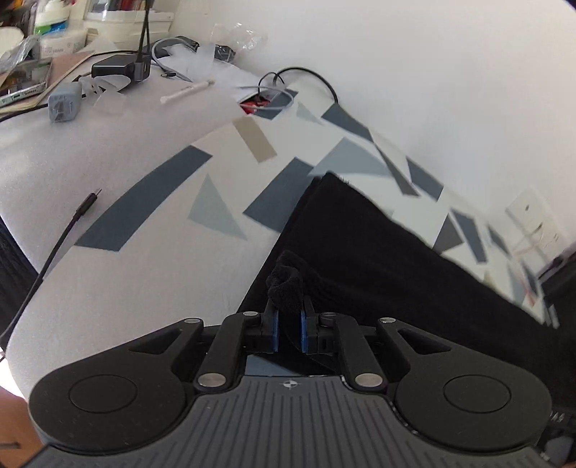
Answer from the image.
The distance from the camera to the spot at <224, 85> is 38 cm.
The z-distance from the camera to the spot at <99, 111> is 19 cm.
The spot at <395, 244> has a depth from the camera of 27 cm.
A string stretched from the spot at <99, 111> to the spot at <380, 198> would measure 35 cm.
The distance from the camera to the spot at <199, 253> comes out to 19 cm.
